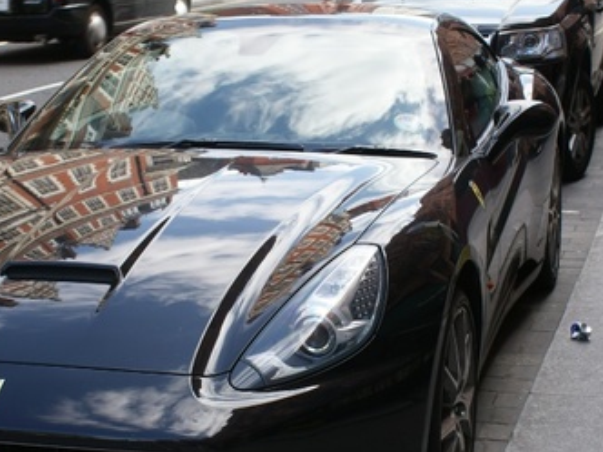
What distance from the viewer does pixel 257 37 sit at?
209 inches

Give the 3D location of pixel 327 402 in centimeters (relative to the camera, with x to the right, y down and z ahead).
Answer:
(6, 43, 344)

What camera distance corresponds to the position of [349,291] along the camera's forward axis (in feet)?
12.1

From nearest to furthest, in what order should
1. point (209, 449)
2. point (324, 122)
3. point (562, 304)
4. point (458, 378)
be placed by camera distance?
point (209, 449), point (458, 378), point (324, 122), point (562, 304)

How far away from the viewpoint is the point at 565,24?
9360 mm

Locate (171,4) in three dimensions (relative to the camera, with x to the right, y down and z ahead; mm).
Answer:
(-1878, -3204, 20504)

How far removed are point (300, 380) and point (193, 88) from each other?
189cm

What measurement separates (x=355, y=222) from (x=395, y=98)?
104 centimetres

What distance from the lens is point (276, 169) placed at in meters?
4.54

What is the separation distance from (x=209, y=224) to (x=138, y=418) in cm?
88

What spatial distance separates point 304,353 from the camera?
11.5 feet

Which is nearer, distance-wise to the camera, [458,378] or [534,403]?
[458,378]

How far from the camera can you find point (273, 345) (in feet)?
11.5

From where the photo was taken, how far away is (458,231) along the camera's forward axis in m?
4.27

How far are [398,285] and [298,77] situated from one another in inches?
58.4

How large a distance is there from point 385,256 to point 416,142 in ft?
3.37

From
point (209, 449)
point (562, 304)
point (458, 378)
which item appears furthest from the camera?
point (562, 304)

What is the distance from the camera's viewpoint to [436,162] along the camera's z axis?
183 inches

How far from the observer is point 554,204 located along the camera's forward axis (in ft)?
21.4

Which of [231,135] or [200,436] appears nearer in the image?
[200,436]

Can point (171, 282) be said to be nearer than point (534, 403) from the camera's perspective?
Yes

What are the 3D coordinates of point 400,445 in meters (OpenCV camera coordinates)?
(0.25, 0.56, 3.61)

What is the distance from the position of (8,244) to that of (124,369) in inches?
29.2
